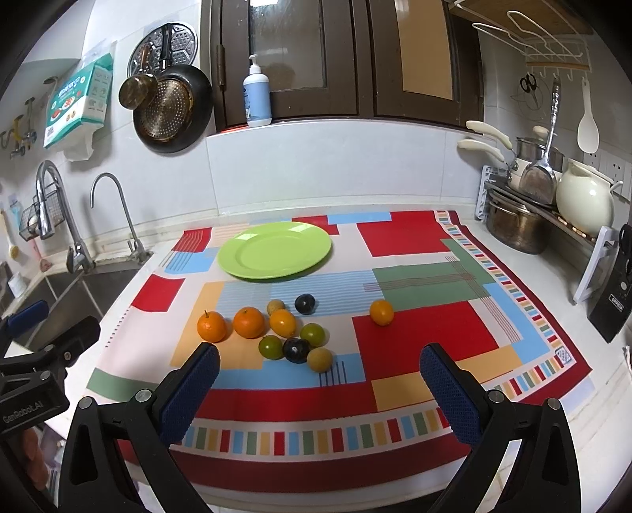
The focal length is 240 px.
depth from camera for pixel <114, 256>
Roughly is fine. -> about 0.54 meters
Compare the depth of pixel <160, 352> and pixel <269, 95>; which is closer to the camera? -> pixel <160, 352>
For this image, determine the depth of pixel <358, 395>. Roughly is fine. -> about 0.22 meters
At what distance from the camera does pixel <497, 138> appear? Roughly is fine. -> about 0.40 meters
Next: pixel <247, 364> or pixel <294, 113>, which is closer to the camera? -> pixel <247, 364>
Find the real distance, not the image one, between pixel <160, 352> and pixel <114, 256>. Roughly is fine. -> about 0.52 meters
